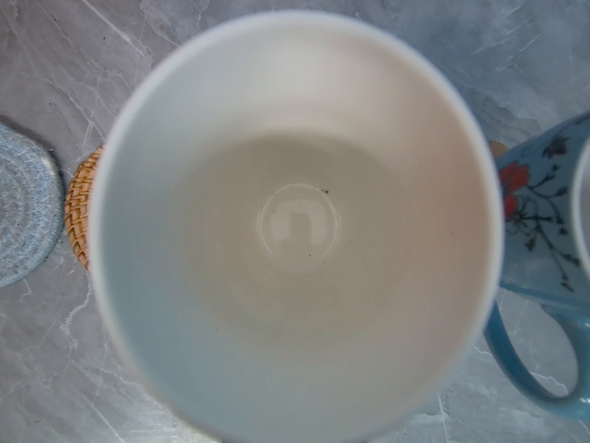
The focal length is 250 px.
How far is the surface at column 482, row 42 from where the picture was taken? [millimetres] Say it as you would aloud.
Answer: two hundred one millimetres
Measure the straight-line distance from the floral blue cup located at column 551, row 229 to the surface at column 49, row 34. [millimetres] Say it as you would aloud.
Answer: three hundred twenty-one millimetres
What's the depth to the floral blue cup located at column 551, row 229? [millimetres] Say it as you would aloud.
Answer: eighty-five millimetres
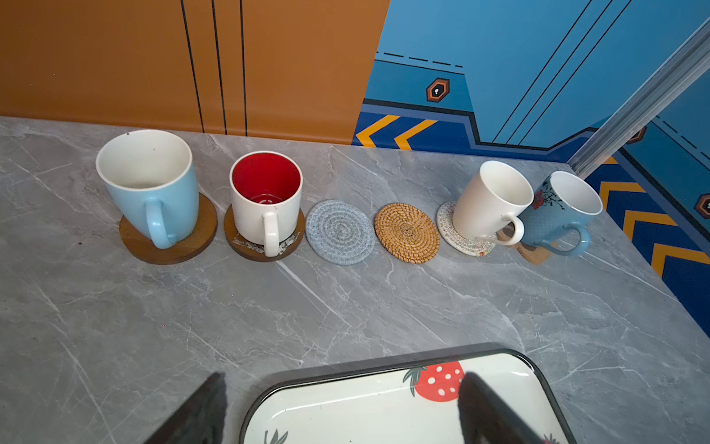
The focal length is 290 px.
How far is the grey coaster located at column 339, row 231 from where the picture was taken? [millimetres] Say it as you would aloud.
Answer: four hundred thirty-two millimetres
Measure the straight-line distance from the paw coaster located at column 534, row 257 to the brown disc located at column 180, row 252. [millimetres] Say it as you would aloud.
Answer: five hundred thirty-five millimetres
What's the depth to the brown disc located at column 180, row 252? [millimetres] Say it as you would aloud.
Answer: three hundred forty-seven millimetres
